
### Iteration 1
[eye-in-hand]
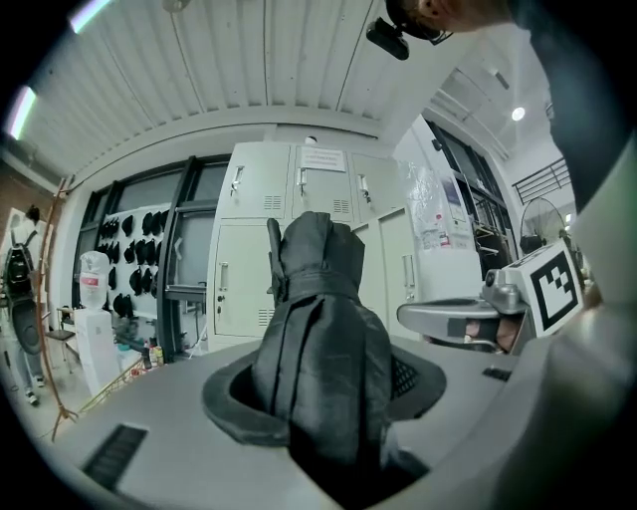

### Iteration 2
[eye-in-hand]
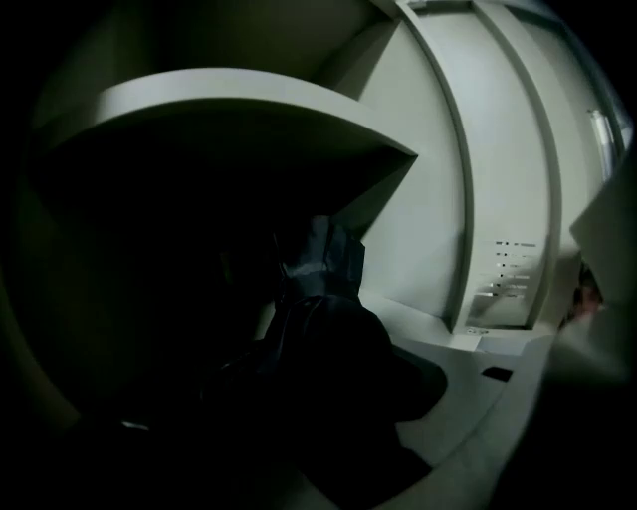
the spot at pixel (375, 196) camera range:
7.5 in.
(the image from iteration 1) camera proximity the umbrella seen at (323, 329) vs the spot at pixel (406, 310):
The umbrella seen at (323, 329).
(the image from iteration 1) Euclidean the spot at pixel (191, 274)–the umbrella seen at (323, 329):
62.5 in.
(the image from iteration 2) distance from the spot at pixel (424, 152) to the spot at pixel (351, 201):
4.8 in.
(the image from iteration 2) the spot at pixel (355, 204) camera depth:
8.7 in.
